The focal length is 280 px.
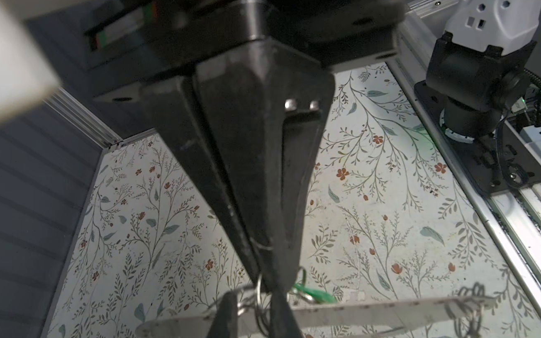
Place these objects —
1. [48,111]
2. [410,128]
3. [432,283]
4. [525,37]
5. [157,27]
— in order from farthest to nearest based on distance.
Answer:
[48,111]
[410,128]
[432,283]
[525,37]
[157,27]

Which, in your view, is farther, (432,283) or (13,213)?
(13,213)

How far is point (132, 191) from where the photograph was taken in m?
0.603

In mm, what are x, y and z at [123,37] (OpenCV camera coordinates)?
(-46, -38, 81)

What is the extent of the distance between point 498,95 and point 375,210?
18.6 centimetres

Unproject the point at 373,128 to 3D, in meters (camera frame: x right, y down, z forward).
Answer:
(0.167, -0.064, 0.471)

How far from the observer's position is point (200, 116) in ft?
0.265

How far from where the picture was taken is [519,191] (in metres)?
0.362

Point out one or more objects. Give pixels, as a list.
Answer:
- keyring [259,288]

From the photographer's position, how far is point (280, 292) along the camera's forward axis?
0.308ft

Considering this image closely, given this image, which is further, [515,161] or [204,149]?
[515,161]

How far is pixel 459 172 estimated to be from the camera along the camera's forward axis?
0.393 meters

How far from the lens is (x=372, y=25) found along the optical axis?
87 mm

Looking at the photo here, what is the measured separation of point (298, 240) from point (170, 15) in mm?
84

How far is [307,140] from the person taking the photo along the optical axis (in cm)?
11.1

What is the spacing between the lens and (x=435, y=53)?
0.329 meters

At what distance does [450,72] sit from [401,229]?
0.188 meters

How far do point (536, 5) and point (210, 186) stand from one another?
0.347m
